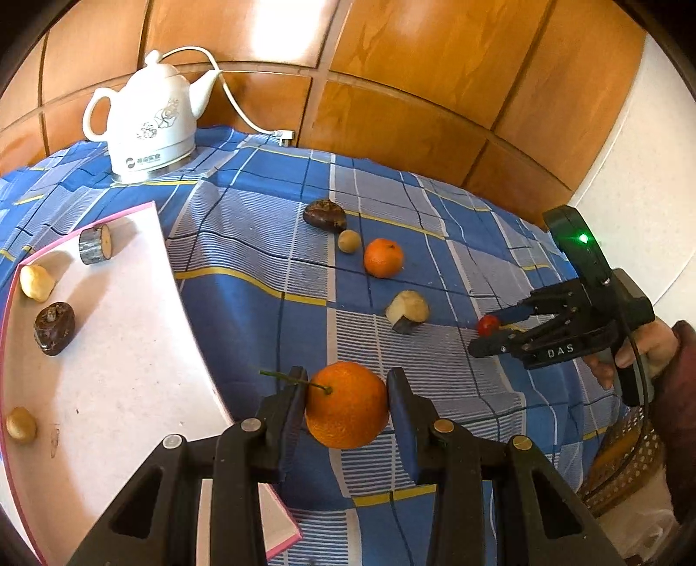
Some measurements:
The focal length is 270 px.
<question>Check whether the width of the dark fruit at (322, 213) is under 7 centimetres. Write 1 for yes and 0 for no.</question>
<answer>1</answer>
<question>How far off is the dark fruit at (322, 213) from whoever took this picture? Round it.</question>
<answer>Approx. 28 centimetres.</answer>
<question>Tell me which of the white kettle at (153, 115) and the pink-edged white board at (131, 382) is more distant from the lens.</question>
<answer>The white kettle.</answer>
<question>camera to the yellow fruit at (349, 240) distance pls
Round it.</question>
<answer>Approx. 27 centimetres.</answer>
